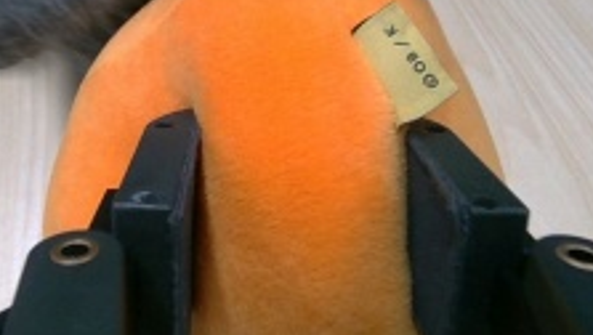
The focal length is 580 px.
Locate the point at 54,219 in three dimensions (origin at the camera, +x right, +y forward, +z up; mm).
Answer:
(-48, 111, -10)

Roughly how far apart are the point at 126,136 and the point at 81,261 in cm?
3.8

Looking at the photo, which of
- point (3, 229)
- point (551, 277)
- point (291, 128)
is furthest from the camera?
point (3, 229)

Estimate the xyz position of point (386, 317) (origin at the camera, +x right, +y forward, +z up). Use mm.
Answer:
(13, 87, -21)

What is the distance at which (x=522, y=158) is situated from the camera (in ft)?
0.82

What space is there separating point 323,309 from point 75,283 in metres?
0.04

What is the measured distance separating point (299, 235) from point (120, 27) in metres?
0.07

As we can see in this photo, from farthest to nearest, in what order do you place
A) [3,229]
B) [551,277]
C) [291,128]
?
1. [3,229]
2. [291,128]
3. [551,277]

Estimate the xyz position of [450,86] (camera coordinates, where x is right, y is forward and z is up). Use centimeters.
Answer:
(2.5, 9.6, 1.3)

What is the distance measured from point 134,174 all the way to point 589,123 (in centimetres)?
24.4

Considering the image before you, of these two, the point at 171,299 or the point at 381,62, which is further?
the point at 381,62

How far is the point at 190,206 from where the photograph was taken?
0.266 ft

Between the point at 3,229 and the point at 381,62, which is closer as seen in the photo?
the point at 381,62

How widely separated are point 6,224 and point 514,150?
20.1 cm

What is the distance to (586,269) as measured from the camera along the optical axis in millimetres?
70

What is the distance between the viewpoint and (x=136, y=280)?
7.1cm

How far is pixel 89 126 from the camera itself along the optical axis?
10.3 centimetres

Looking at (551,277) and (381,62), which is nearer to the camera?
(551,277)

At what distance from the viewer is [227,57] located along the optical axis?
9.2 centimetres

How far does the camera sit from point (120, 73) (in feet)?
0.33

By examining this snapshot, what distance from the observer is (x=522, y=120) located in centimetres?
26.1

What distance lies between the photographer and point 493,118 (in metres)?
0.26
